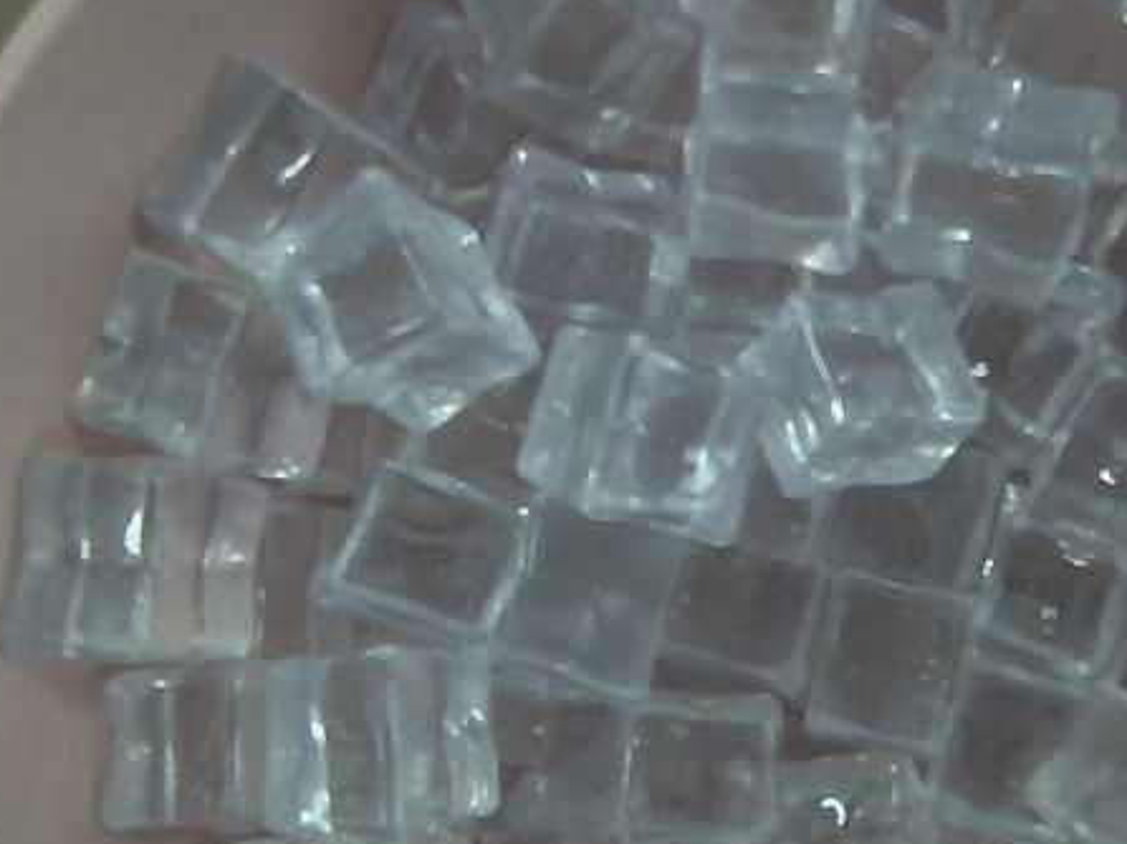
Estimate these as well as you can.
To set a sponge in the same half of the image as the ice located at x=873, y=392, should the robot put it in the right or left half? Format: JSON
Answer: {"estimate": "right"}
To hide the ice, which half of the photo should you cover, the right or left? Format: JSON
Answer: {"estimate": "right"}
